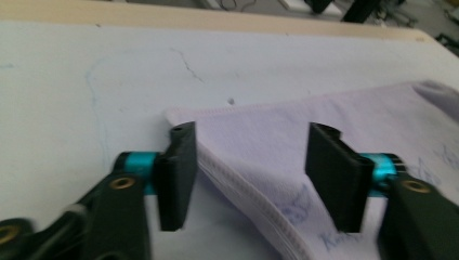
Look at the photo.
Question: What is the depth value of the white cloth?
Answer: About 6 inches

